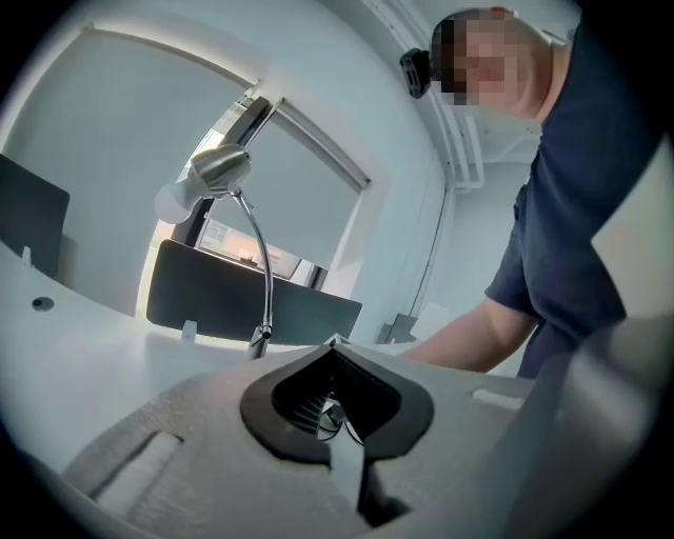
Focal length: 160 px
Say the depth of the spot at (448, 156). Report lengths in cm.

Close to 136 centimeters.

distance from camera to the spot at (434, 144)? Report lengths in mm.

Its depth is about 1299 millimeters.

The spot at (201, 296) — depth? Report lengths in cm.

36 centimeters, roughly.

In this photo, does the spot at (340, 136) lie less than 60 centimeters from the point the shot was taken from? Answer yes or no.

No

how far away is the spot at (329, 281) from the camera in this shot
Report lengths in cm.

Estimated at 97 centimeters.

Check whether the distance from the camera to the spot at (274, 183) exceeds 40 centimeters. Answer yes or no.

Yes

